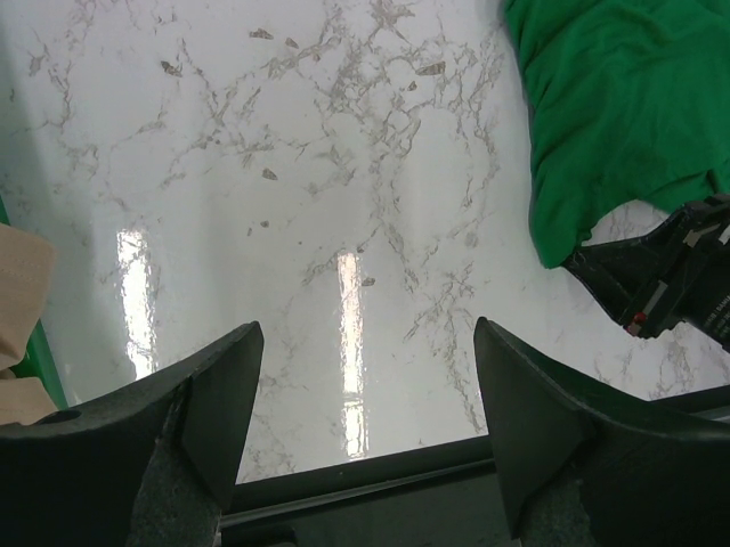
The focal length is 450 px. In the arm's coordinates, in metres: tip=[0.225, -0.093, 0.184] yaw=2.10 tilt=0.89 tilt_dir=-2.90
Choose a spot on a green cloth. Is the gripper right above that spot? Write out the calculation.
Green cloth: pixel (627, 76)
Going straight down, the gripper lands at: (286, 291)
Gap right in the picture ≈ 0.272 m
Gap up in the picture ≈ 0.171 m
Picture right, in the arm's axes = (cos(yaw), sin(yaw)) = (cos(2.10), sin(2.10)) = (-0.505, 0.863)
Picture up, in the arm's axes = (-sin(yaw), cos(yaw)) = (-0.863, -0.505)
Move = gap right × picture right + gap up × picture up = 0.272 × (-0.505, 0.863) + 0.171 × (-0.863, -0.505) = (-0.285, 0.148) m
Target = tip + move = (0.225, -0.093) + (-0.285, 0.148) = (-0.060, 0.055) m
Distance to move = √((-0.285)² + 0.148²) = 0.321 m
Lined up (within 0.02 m)? 0.321 ≥ 0.02, so no
